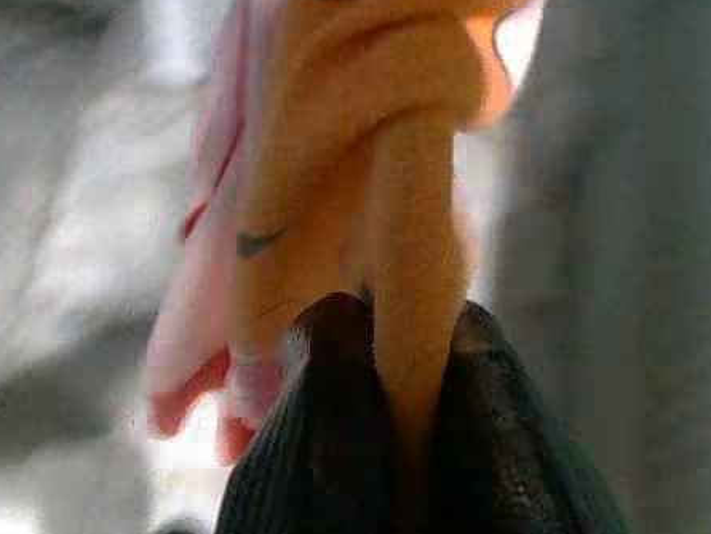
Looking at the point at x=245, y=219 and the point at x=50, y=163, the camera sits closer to the point at x=245, y=219.
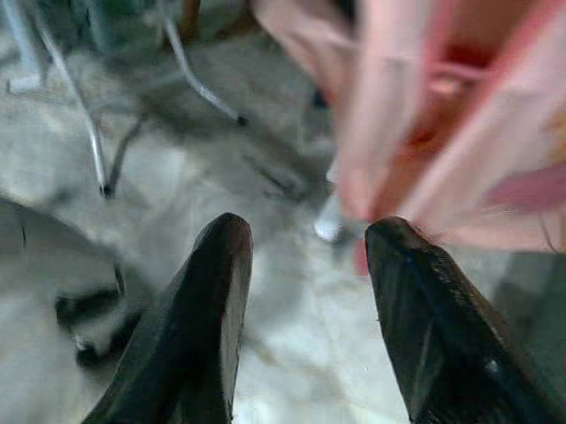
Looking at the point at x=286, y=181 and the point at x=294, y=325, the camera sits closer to the point at x=294, y=325.
